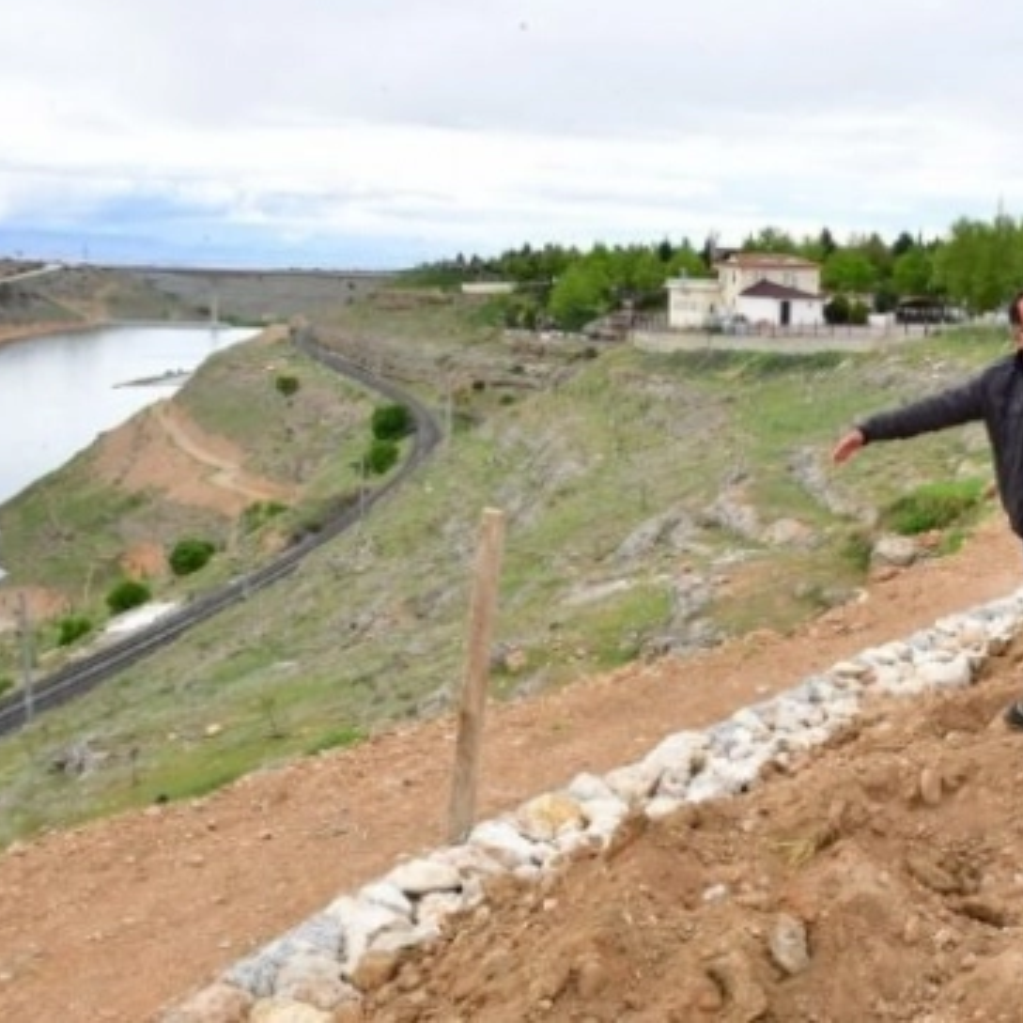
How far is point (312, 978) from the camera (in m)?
5.344
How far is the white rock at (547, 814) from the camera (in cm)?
657.8
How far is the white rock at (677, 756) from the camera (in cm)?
727.0
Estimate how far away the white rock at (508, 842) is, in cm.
628.9
